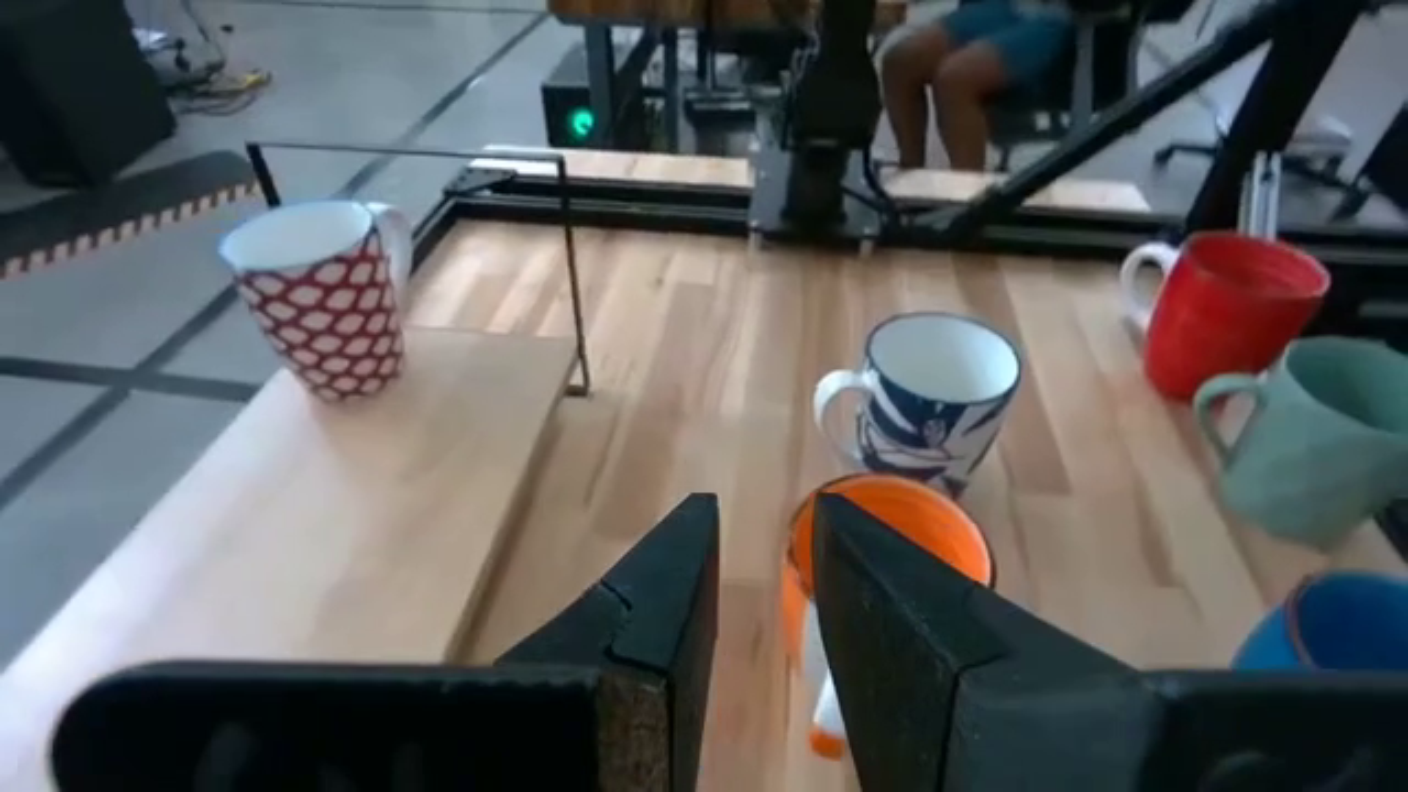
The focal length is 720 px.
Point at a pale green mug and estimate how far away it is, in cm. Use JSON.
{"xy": [1316, 452], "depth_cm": 39.1}
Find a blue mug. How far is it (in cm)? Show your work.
Pixel: (936, 377)
Edge pixels: (862, 369), (998, 427)
Apparent span = sqrt((998 - 862)^2 + (427 - 369)^2) = 148 px
Real span: about 7.9 cm
Depth = focal length * real span / apparent span = 720 * 7.9 / 148 = 38.4 cm
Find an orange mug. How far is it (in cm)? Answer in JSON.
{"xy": [920, 513], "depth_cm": 32.9}
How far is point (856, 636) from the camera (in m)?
0.083
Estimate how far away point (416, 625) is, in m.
0.339
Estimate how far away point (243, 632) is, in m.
0.335
